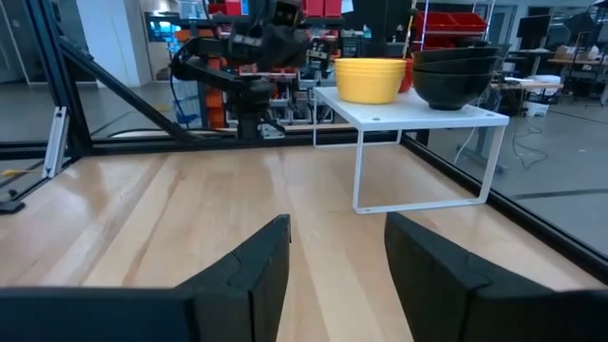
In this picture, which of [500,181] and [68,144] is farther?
[500,181]

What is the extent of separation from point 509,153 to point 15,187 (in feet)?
11.551

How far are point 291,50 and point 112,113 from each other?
361.1 centimetres

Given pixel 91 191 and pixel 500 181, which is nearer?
pixel 91 191

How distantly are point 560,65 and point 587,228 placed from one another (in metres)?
3.300

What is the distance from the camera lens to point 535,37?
3753 millimetres

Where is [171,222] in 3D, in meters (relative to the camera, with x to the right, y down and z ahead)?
(-0.187, 0.071, 0.427)

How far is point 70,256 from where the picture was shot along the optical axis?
0.357m

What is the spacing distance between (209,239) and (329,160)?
333 mm

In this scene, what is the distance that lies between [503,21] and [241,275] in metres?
4.966

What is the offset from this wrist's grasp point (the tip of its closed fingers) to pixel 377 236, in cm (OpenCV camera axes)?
(8.3, 6.5, 29.0)

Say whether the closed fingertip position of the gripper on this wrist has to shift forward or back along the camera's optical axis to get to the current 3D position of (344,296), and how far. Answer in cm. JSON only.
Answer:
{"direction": "forward", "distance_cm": 19.4}

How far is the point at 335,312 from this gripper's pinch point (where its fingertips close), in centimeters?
21.0

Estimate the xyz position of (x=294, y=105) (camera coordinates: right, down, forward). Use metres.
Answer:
(-0.086, -0.486, 2.284)

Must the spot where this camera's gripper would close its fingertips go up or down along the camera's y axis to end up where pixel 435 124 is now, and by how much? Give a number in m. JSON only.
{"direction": "up", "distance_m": 0.081}

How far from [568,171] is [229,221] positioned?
320.9cm

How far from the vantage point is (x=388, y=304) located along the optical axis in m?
0.294

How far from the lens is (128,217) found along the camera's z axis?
1.442 ft

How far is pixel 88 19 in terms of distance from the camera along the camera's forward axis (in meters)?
3.929

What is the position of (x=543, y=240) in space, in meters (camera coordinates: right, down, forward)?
(0.301, 0.088, 0.385)

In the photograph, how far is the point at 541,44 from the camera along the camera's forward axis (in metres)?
3.739

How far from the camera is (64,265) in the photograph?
0.343 m

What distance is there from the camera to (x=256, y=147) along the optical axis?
0.721 metres

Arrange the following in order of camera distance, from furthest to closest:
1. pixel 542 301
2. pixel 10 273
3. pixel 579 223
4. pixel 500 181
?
pixel 500 181 → pixel 579 223 → pixel 10 273 → pixel 542 301

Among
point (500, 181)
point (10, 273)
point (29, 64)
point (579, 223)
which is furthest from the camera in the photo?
point (29, 64)

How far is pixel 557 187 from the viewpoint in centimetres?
232.5

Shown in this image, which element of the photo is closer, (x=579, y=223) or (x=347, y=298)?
(x=347, y=298)
